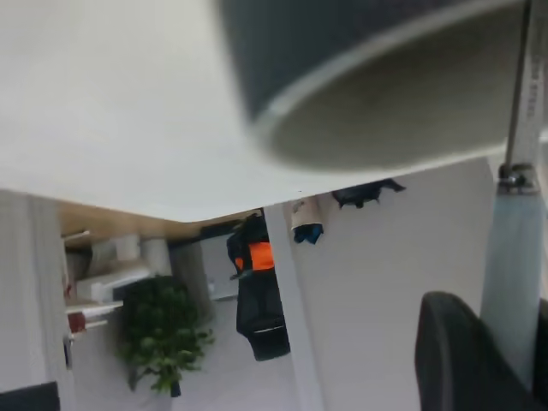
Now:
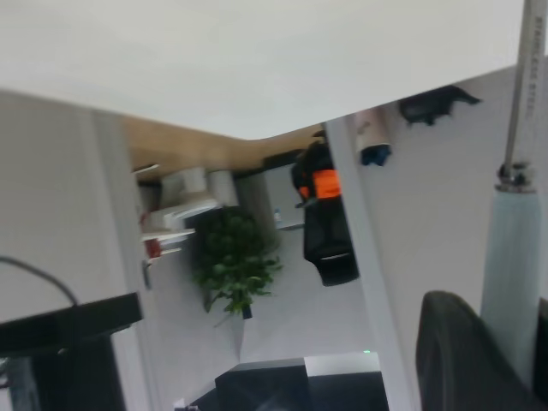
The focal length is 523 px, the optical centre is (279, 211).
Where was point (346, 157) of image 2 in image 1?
[280, 234]
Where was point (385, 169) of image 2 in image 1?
[318, 247]
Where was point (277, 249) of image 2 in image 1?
[210, 321]
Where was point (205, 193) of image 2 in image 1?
[138, 261]
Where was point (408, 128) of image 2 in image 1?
[339, 209]
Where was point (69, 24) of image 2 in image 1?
[13, 128]
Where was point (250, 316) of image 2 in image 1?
[178, 394]
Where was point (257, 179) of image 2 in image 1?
[192, 248]
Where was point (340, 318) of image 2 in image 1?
[272, 394]
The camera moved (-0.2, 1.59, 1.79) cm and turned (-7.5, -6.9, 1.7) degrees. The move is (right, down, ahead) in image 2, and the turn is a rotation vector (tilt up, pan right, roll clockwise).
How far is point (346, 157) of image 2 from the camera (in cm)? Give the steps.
Match in image 1: (280, 234)
Lens distortion: small
Without the rotation = (280, 234) rotated by (7.5, 6.9, -1.7) degrees = (343, 164)
Parallax in y = 164 - 157 = 7 px, too small to triangulate
Depth by eye ≈ 133.7 cm
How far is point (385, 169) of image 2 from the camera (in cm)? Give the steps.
Match in image 1: (318, 247)
Lens distortion: small
Without the rotation = (318, 247) rotated by (7.5, 6.9, -1.7) degrees = (382, 176)
Parallax in y = 176 - 169 = 7 px, too small to triangulate
Depth by eye ≈ 128.5 cm
